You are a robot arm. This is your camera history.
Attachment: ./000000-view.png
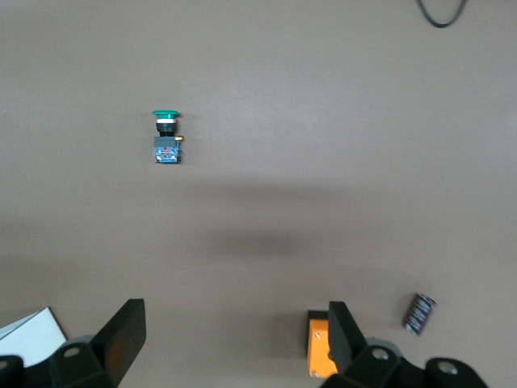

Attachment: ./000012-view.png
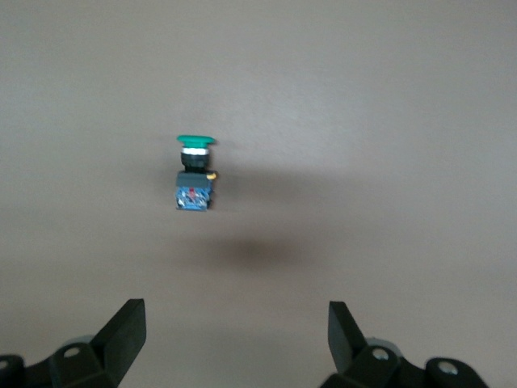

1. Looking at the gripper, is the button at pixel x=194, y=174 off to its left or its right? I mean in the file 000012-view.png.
Left
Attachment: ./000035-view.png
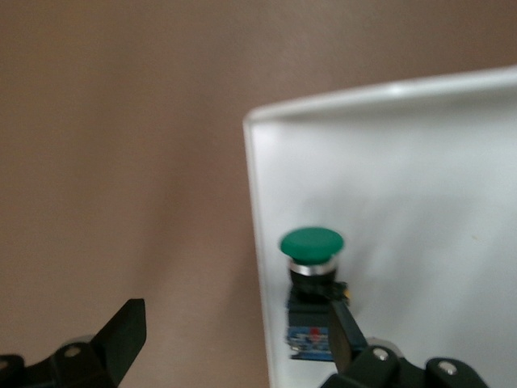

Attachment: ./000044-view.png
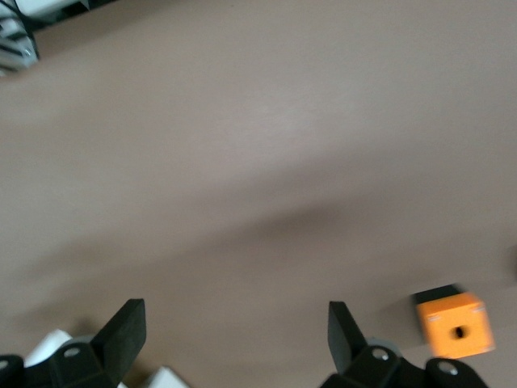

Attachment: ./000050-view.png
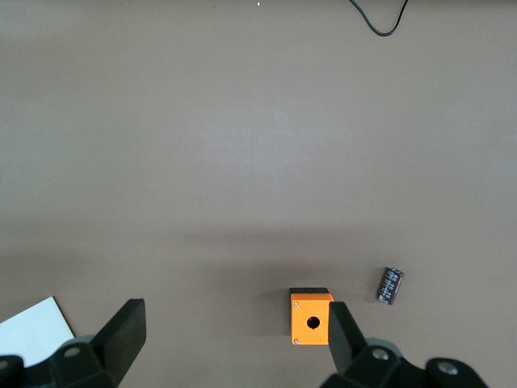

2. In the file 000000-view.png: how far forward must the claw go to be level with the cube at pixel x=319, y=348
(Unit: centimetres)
28.9 cm
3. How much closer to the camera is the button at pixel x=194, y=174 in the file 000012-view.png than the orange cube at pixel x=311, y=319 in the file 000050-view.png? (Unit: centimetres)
20.3 cm
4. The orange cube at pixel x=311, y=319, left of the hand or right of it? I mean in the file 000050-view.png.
Right
